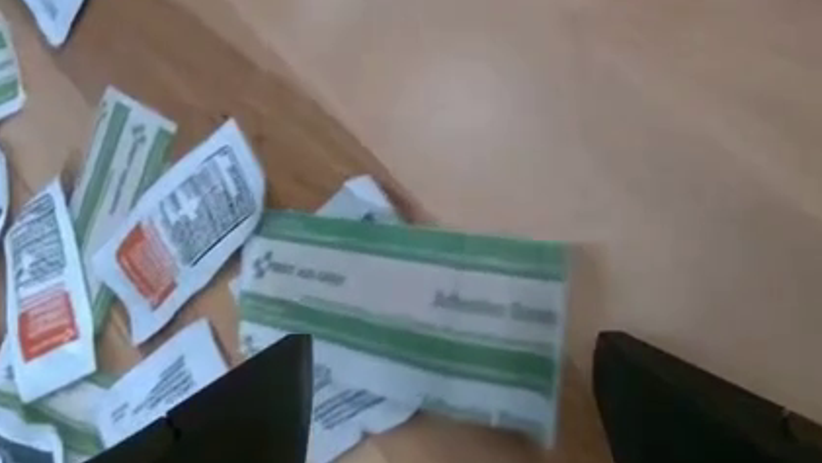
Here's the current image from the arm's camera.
How far apart are the jaw tips and the green-and-white strip near (412, 338)? A rough figure will do.
2cm

